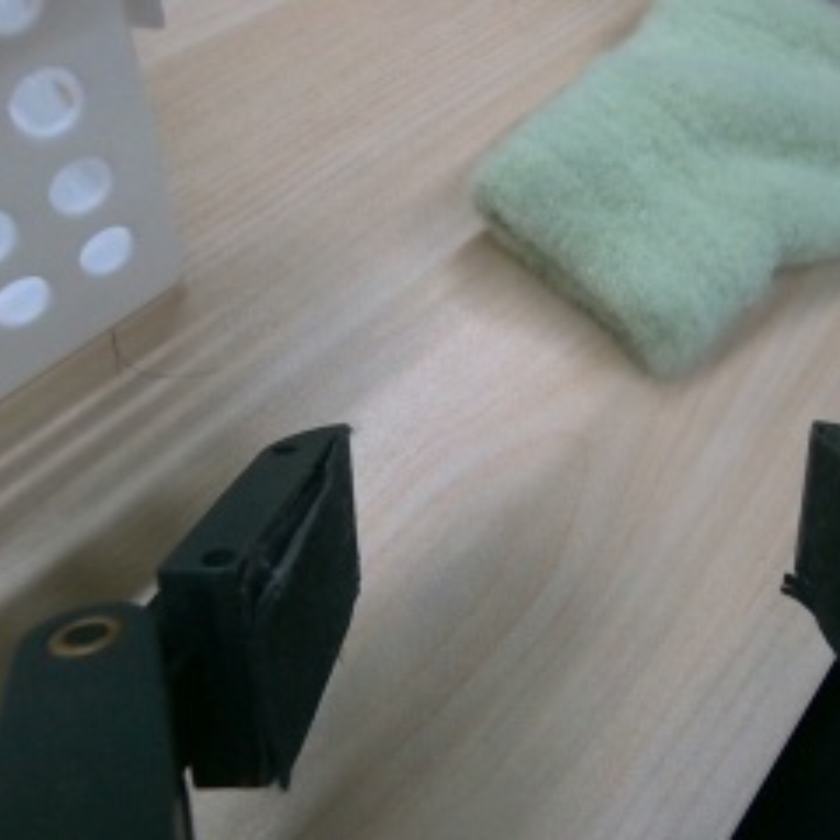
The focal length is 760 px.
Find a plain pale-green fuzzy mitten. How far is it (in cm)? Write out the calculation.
Pixel: (698, 173)
Opposite edges: (611, 54), (795, 260)
Size in the image = sqrt((795 - 611)^2 + (260 - 54)^2) = 276 px
Actual size: about 6.1 cm
Distance = focal length * actual size / size in the image = 760 * 6.1 / 276 = 16.8 cm
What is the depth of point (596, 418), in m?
0.15
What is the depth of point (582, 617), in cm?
13.4
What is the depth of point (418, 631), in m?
0.13
